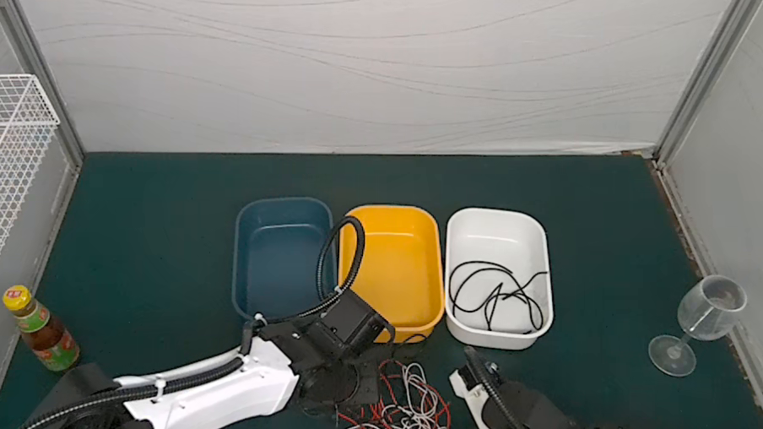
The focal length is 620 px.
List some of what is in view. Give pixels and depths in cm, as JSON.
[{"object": "black cable", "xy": [527, 298], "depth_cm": 101.8}, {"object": "white plastic bin", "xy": [499, 295], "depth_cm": 100.5}, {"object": "sauce bottle yellow cap", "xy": [56, 349], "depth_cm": 88.7}]
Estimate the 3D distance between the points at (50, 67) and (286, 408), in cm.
81.0
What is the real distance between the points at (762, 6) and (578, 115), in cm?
33.3
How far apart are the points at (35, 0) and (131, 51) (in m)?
0.161
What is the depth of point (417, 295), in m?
1.026
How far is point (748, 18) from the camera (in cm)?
100.9
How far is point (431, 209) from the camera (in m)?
1.064
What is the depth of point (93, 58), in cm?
108.5
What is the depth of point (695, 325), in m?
0.884
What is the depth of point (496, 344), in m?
0.962
